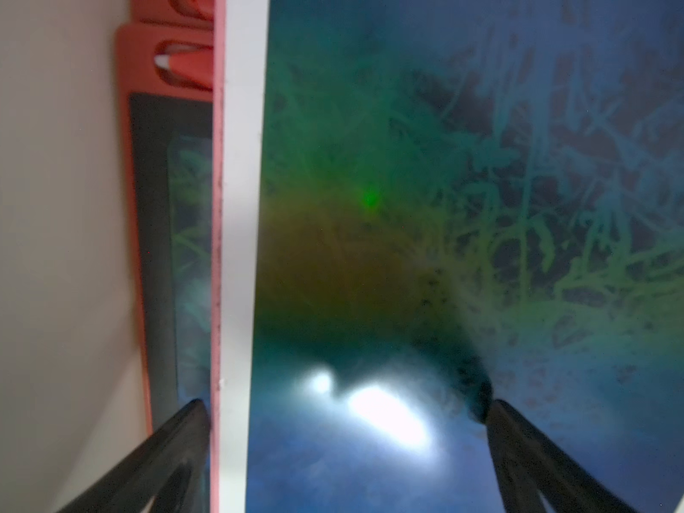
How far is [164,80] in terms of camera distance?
0.086 meters

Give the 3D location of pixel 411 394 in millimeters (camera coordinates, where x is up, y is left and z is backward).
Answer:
(-45, -24, -100)

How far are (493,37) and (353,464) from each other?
5.31 inches

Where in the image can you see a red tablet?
(144, 66)

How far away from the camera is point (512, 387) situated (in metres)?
0.100

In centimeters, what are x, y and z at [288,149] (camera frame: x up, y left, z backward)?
(2.7, 1.4, -7.9)

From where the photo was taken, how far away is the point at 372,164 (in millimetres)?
79

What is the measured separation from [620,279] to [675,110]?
46mm

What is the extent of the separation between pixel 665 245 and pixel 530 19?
77 millimetres

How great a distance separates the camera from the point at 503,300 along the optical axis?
9.2 centimetres

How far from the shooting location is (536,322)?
0.094 metres

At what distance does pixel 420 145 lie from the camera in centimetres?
7.7

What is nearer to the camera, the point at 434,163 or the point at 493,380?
the point at 434,163

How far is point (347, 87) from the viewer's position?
0.073 m

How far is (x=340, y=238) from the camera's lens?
85mm

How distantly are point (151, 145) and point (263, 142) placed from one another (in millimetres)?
37

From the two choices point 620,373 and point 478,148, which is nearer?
point 478,148
